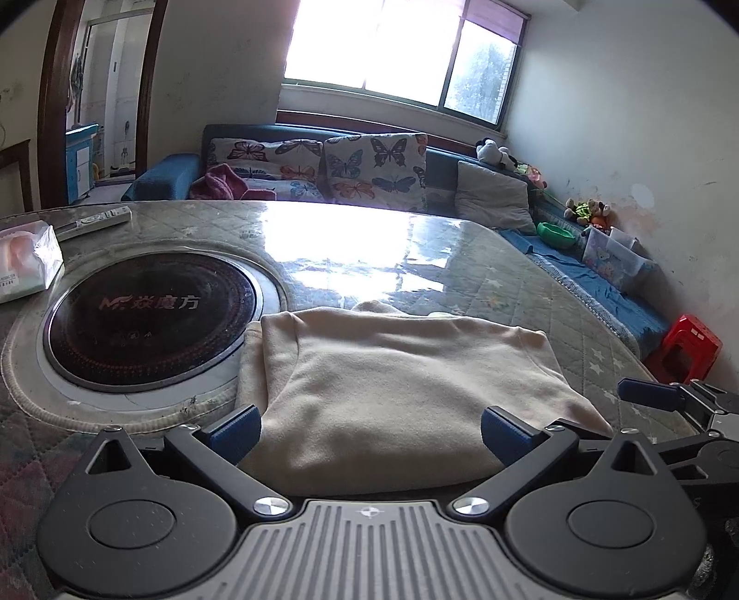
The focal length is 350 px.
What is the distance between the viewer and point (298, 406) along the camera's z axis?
0.20 meters

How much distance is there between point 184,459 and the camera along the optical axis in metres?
0.07

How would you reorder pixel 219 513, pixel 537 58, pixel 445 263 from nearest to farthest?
pixel 219 513 → pixel 445 263 → pixel 537 58

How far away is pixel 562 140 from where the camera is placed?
209.5 cm

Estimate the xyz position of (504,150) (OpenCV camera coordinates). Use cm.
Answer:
(100.4, -131.1, 218.6)

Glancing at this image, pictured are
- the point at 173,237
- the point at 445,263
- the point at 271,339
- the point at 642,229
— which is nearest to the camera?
the point at 271,339

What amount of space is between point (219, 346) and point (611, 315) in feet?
5.24

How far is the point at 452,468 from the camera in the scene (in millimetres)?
190

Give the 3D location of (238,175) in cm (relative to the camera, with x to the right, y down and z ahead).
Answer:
(-64.9, -73.6, 147.7)

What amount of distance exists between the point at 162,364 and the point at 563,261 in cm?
196.6

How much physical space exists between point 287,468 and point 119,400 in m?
0.14

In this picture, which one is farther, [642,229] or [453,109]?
[453,109]

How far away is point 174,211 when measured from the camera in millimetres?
476

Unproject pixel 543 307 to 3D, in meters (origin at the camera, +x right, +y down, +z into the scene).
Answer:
(0.245, -0.025, 0.443)

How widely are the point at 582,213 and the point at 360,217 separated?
2.07 m

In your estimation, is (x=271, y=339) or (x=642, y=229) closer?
(x=271, y=339)

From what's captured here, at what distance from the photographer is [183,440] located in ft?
0.27

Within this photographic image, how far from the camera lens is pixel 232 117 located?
157.0cm

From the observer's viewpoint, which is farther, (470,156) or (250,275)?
(470,156)

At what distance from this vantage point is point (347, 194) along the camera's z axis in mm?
1757

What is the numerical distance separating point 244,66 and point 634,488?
2.15m

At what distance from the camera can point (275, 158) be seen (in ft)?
5.19

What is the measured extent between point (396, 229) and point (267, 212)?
21.9cm
